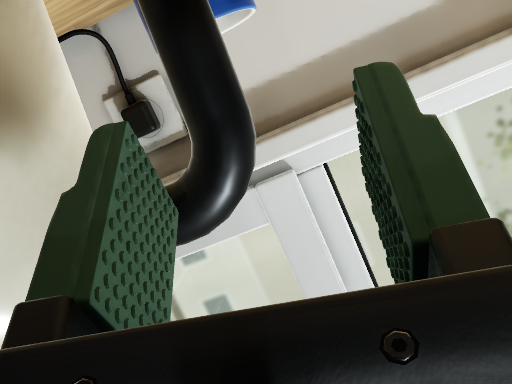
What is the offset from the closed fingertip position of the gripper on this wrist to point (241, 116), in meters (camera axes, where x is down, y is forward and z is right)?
(-0.015, 0.036, -0.005)

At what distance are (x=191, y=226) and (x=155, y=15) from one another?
0.074m

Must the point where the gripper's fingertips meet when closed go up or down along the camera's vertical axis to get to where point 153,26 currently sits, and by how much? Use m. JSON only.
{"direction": "up", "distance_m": 0.044}

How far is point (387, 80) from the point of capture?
10.6 cm

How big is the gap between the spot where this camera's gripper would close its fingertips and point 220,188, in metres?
0.043

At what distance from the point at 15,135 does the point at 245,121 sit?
0.077m

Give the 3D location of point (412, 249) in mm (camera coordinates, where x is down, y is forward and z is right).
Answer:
(9, 79, 26)

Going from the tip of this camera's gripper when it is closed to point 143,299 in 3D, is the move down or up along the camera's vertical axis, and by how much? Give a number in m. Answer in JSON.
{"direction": "down", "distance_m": 0.036}

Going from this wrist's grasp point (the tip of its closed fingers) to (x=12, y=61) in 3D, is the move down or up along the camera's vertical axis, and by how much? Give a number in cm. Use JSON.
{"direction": "up", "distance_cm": 3.3}

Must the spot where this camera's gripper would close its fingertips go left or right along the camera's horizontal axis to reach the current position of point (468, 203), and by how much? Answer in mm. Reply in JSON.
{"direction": "right", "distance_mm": 36}

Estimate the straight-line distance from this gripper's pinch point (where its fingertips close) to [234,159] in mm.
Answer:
38

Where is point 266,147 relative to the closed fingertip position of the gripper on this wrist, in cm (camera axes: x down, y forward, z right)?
(-3.9, 42.1, 1.3)

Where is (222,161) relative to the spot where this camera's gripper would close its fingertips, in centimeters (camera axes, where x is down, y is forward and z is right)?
(0.1, 3.7, -1.1)

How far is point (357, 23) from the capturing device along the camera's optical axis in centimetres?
56.1

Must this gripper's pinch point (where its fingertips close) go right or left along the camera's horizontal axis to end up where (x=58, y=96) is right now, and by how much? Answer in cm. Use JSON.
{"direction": "left", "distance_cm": 7.5}

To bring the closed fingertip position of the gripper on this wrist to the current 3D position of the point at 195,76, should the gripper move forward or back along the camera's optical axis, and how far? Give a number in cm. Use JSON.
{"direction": "forward", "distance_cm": 3.0}

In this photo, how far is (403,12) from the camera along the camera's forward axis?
551 mm

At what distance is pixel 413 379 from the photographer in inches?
2.26

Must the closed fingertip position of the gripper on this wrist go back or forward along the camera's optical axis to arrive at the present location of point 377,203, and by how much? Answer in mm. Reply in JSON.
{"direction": "back", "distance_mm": 19}
